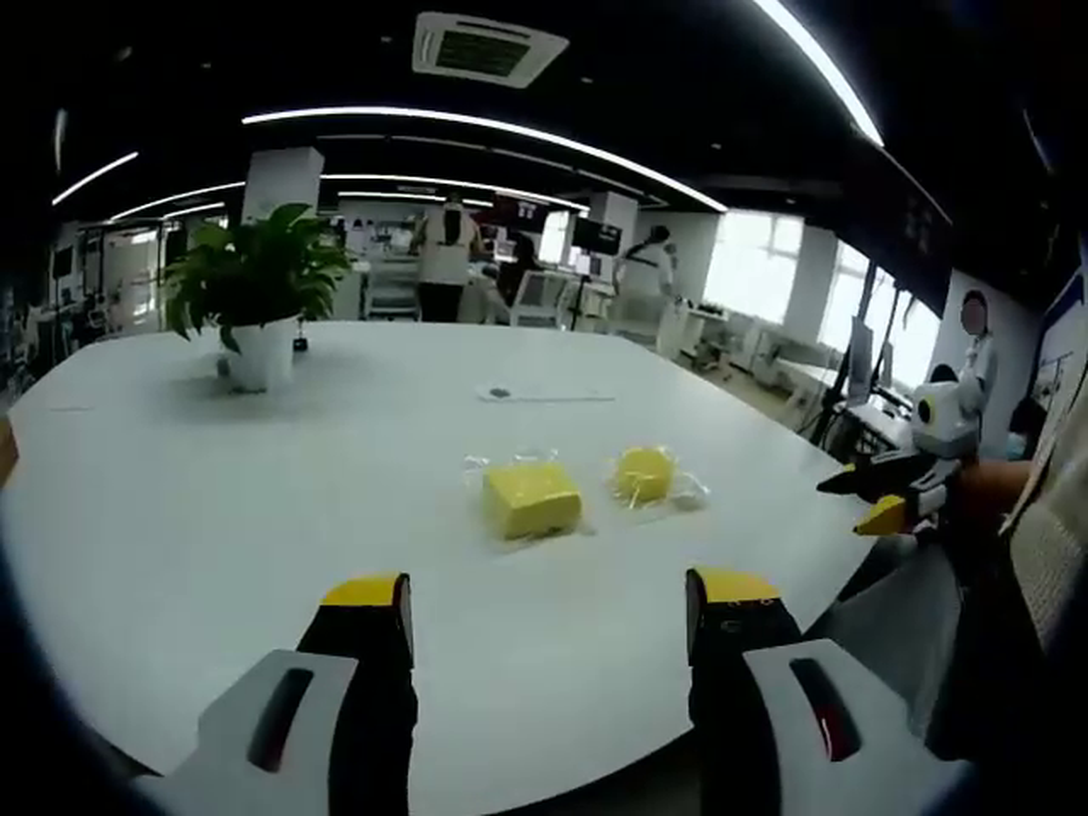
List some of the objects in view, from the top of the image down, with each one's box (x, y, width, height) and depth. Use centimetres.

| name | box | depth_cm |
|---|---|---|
| computer monitor | [474, 196, 75, 39] | 323.4 |
| computer monitor | [573, 218, 49, 39] | 361.6 |
| white office chair | [362, 269, 58, 51] | 279.6 |
| white office chair | [488, 270, 88, 58] | 289.1 |
| white office chair | [607, 287, 61, 65] | 336.7 |
| yellow block | [615, 449, 60, 56] | 43.8 |
| yellow block | [483, 462, 98, 77] | 34.8 |
| yellow block | [695, 568, 85, 36] | 8.5 |
| yellow block | [321, 573, 82, 34] | 8.7 |

